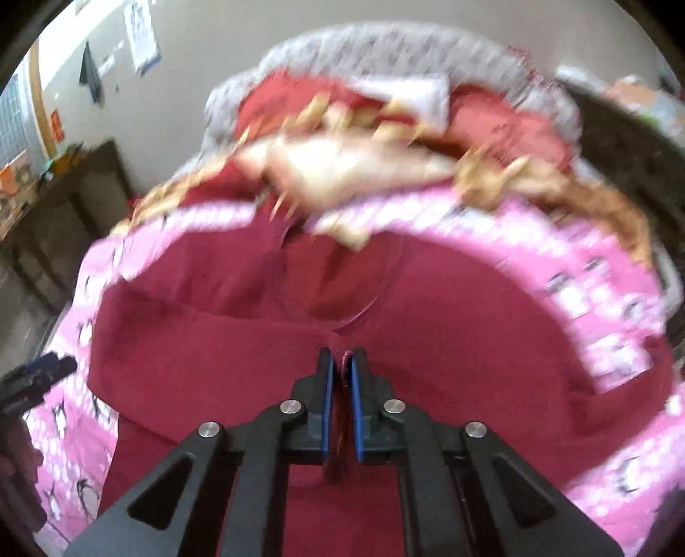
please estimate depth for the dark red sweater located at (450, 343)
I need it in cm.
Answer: 15.5 cm
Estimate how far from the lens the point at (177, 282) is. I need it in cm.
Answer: 21.2 cm
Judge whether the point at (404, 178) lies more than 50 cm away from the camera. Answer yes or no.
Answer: no
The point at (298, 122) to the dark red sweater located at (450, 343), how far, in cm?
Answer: 42.5 cm
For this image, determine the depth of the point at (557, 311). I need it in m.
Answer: 0.167 m
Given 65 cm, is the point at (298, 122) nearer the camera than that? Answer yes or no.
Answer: yes
